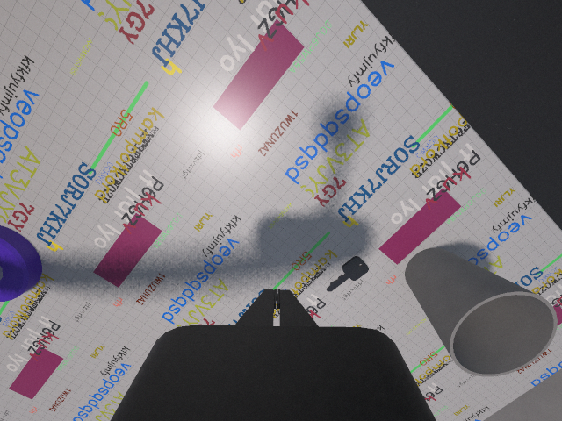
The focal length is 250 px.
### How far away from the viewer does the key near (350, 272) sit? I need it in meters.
0.308 m

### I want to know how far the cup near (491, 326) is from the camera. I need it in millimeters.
258 mm

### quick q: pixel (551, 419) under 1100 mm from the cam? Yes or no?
yes

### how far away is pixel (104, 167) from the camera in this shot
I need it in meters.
0.266 m

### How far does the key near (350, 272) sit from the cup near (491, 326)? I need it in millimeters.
145 mm

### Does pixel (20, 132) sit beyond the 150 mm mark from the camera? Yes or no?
yes

